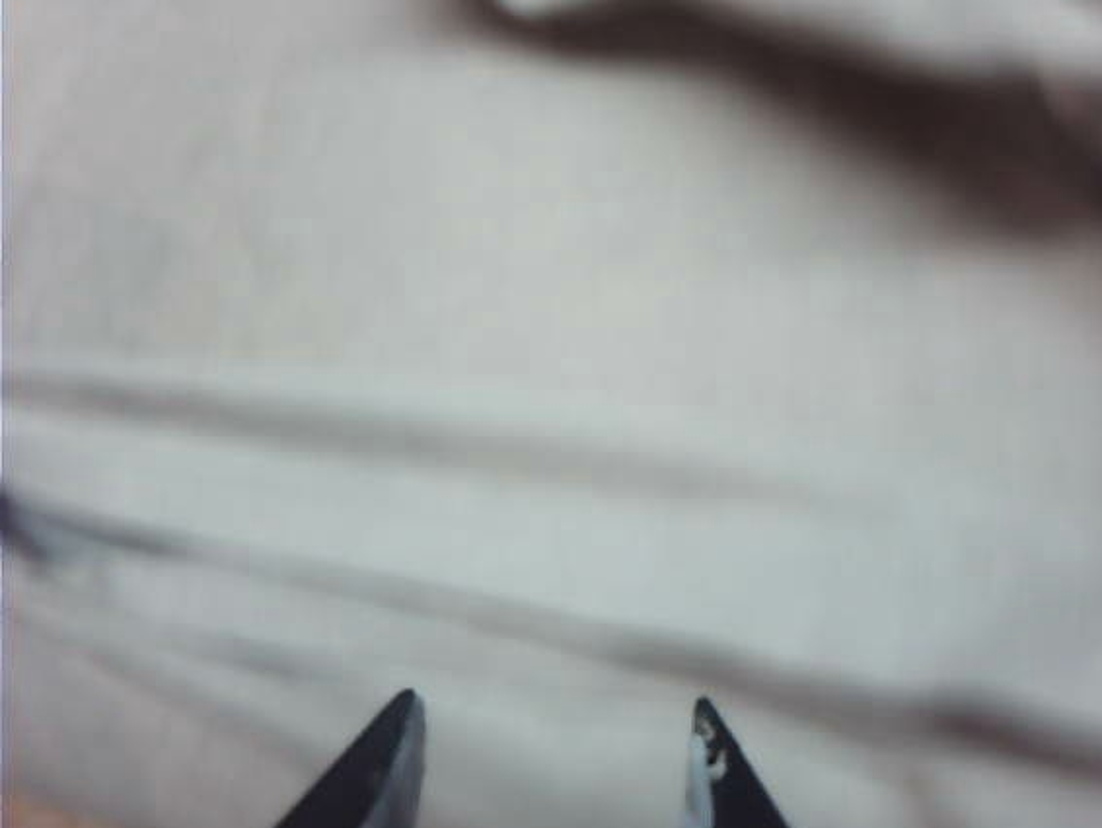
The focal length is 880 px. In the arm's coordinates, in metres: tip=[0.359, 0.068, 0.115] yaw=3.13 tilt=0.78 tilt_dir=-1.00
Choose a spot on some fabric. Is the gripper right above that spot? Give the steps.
Fabric: pixel (565, 382)
Where the gripper would land: (804, 602)
Gap right in the image ≈ -0.053 m
Gap up in the image ≈ 0.042 m
Image right, in the arm's axes = (cos(yaw), sin(yaw)) = (cos(3.13), sin(3.13)) = (-1.000, 0.012)
Image up, in the arm's axes = (-sin(yaw), cos(yaw)) = (-0.012, -1.000)
Move = gap right × image right + gap up × image up = -0.053 × (-1.000, 0.012) + 0.042 × (-0.012, -1.000) = (0.052, -0.043) m
New position = tip + move = (0.359, 0.068) + (0.052, -0.043) = (0.411, 0.025) m
Distance to move = √(0.052² + (-0.043)²) = 0.067 m
Lined up (within 0.02 m)? 0.067 ≥ 0.02, so no
